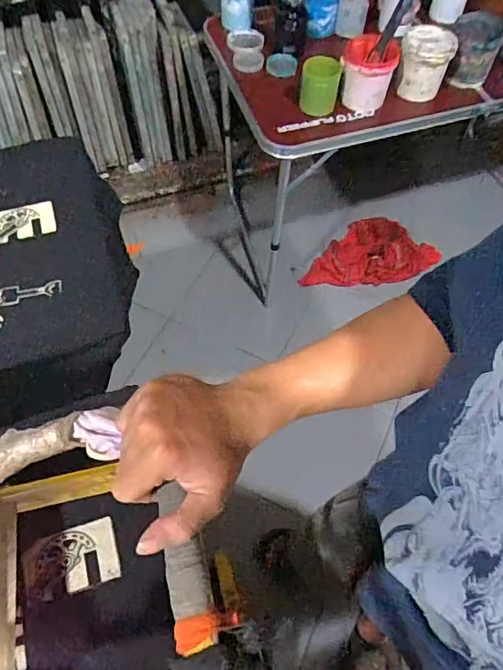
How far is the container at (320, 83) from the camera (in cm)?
123.3
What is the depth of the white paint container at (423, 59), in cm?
126.5
